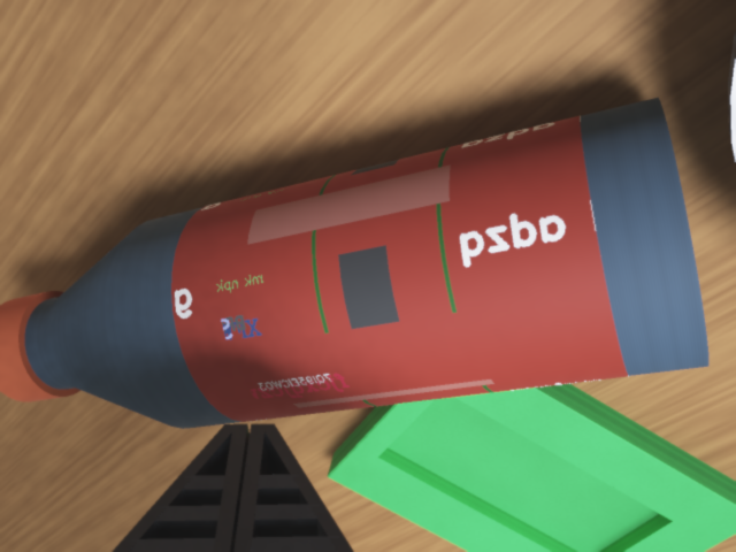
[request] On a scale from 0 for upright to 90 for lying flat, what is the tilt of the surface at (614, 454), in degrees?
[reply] 90
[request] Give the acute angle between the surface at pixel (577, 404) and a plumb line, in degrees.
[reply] 0
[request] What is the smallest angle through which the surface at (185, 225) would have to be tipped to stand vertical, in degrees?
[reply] 4
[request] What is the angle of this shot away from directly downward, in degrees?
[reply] 38
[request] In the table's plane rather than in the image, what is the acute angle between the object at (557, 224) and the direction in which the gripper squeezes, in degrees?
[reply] 20
